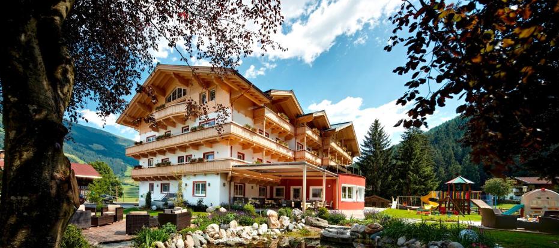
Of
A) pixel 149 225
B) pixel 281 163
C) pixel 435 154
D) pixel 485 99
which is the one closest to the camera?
pixel 485 99

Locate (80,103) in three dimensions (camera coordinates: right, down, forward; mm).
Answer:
(-4718, -490, 6503)

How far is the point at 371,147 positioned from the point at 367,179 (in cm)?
553

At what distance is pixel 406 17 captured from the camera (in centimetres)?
346

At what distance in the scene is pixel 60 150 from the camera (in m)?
2.42

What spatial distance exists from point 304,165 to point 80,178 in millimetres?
32351

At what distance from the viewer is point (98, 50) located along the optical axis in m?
5.97

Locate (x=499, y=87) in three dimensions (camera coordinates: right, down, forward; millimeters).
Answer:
(1912, -316, 2531)

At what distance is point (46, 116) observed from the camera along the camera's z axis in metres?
2.31

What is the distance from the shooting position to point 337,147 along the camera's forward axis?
34.2m

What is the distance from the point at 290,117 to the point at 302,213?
1355 cm

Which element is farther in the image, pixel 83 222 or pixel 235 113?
pixel 235 113

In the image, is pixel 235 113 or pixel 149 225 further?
pixel 235 113

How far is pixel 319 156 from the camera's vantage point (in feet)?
106

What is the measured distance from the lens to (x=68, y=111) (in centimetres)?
629

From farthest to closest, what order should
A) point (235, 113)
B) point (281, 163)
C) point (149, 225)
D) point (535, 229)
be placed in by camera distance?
point (235, 113) → point (281, 163) → point (535, 229) → point (149, 225)

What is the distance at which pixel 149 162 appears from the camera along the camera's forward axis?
27758mm

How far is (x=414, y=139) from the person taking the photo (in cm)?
4236

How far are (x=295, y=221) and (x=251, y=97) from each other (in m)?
11.1

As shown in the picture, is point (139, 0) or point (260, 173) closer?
point (139, 0)

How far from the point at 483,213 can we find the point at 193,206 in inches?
700

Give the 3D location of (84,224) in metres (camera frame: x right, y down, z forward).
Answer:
(-7.30, 3.76, 10.23)

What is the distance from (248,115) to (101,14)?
59.7 feet
